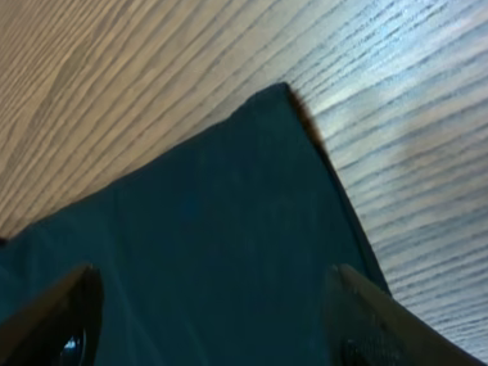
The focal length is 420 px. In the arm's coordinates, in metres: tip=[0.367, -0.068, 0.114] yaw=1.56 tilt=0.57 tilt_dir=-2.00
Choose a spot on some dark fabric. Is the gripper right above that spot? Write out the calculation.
Dark fabric: pixel (212, 236)
Spot straight below the gripper: (342, 160)
Error right in the picture ≈ -0.072 m
Error up in the picture ≈ -0.057 m
Picture right, in the arm's axes = (cos(yaw), sin(yaw)) = (cos(1.56), sin(1.56)) = (0.011, 1.000)
Picture up, in the arm's axes = (-sin(yaw), cos(yaw)) = (-1.000, 0.011)
Move = error right × picture right + error up × picture up = -0.072 × (0.011, 1.000) + (-0.057) × (-1.000, 0.011) = (0.056, -0.073) m
New position = tip + move = (0.367, -0.068) + (0.056, -0.073) = (0.423, -0.141) m
Length of the move = √(0.056² + (-0.073)²) = 0.092 m
Lined up (within 0.02 m)? 0.092 ≥ 0.02, so no
